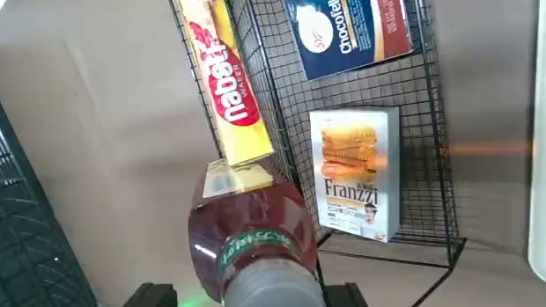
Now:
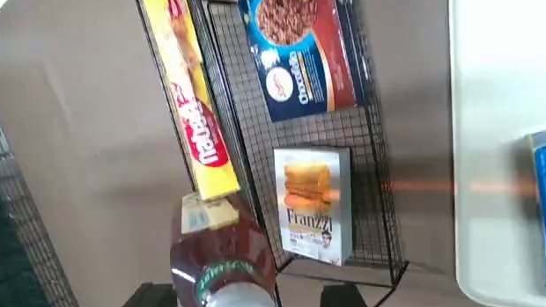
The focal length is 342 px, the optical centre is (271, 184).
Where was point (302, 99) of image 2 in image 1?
[344, 49]
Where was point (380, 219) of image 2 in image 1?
[435, 189]
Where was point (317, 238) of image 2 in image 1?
[359, 212]
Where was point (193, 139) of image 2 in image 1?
[217, 92]
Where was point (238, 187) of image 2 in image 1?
[271, 151]
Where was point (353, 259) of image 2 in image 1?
[401, 236]
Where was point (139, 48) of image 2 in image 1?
[159, 9]
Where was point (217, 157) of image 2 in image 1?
[245, 114]
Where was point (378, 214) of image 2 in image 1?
[432, 183]
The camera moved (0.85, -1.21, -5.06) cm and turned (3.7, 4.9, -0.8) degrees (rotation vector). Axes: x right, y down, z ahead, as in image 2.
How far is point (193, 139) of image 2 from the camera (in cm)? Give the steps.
Match in image 1: (217, 92)
Lens distortion: small
Without the rotation = (217, 92) rotated by (-3.7, -4.9, 0.8) degrees = (189, 113)
Parallax in y = 113 − 139 = -26 px
Pixels from centre = 113 − 184 = -71 px
Depth = (focal length × move down − pixels from centre × move ahead) / parallax = (342 × (-1.21) − (-71) × (-5.06)) / (-26) = (-413.82 − 359.26) / (-26) = -773.08 / (-26) = 29.7 cm
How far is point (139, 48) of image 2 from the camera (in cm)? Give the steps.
Match in image 1: (159, 9)
Lens distortion: small
Without the rotation = (159, 9) rotated by (-3.7, -4.9, 0.8) degrees = (132, 29)
Parallax in y = 29 − 48 = -19 px
Pixels from centre = 29 − 184 = -155 px
Depth = (focal length × move down − pixels from centre × move ahead) / parallax = (342 × (-1.21) − (-155) × (-5.06)) / (-19) = (-413.82 − 784.3) / (-19) = -1198.12 / (-19) = 63.1 cm
